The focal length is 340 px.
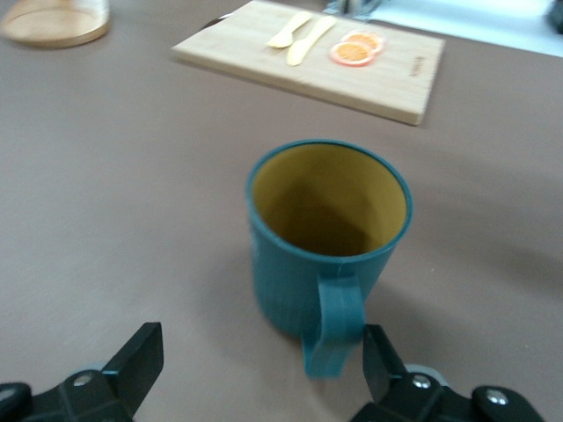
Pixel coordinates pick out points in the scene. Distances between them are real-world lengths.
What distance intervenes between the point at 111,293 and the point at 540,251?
327 mm

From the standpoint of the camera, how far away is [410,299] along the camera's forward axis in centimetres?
23.7

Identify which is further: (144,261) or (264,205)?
(144,261)

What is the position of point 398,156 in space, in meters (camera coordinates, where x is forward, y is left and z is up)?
(0.344, -0.116, 0.059)

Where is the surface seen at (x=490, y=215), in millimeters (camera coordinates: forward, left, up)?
(297, -181, -1)

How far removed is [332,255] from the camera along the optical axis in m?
0.240

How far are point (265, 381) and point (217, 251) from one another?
0.099 meters

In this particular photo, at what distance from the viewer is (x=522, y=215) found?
0.300m

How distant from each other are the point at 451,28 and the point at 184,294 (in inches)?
26.16

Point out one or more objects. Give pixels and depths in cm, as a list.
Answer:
- cup [327, 238]: 23.3 cm

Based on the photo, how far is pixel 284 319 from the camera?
196mm

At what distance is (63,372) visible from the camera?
0.631ft

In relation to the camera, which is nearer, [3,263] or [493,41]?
[3,263]

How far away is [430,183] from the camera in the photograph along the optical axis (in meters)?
0.320

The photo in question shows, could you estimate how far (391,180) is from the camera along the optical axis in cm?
17.5

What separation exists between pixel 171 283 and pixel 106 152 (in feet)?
0.546

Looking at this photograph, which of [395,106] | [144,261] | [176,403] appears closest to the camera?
[176,403]

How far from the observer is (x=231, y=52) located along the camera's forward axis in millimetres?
446
